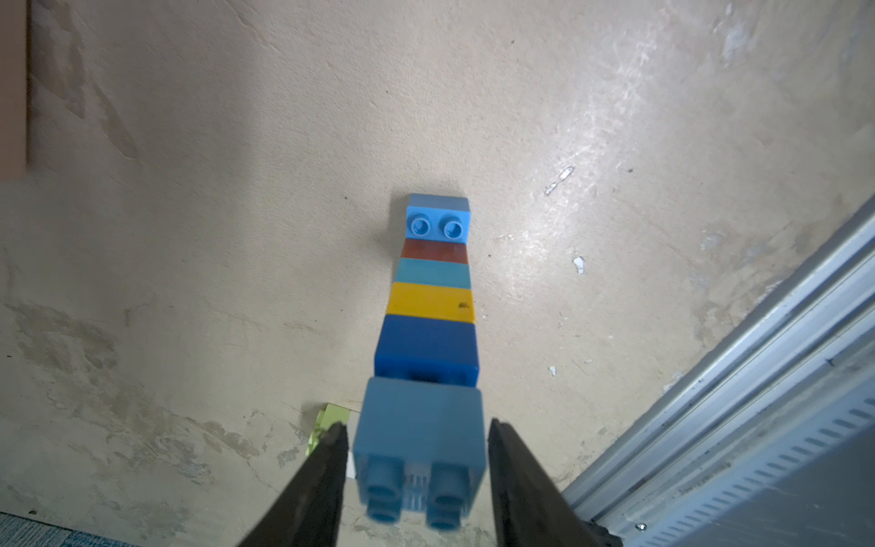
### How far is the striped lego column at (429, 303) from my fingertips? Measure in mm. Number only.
41

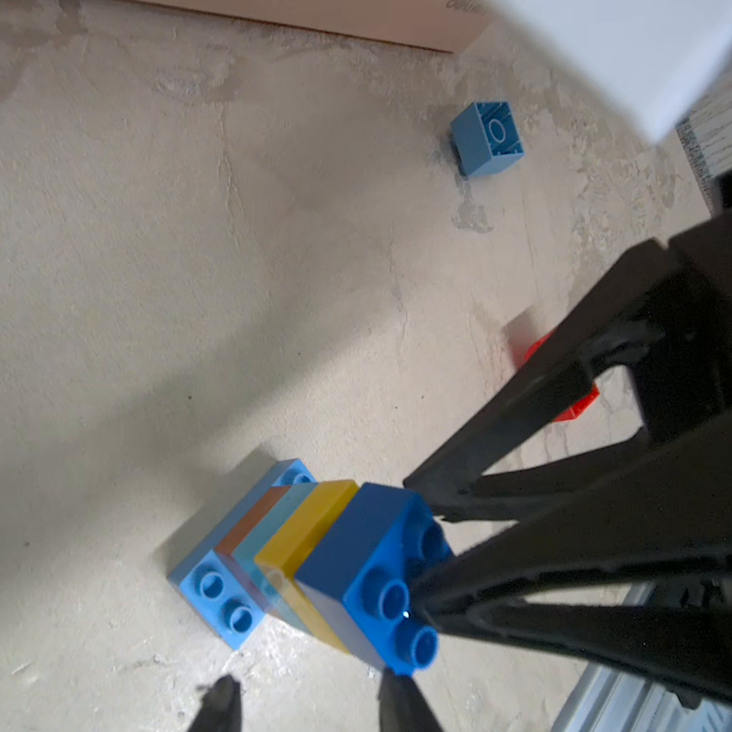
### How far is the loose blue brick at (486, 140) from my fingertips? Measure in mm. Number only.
284

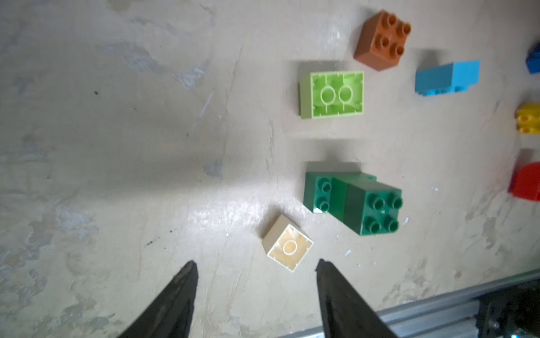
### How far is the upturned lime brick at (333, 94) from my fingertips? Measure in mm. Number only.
125

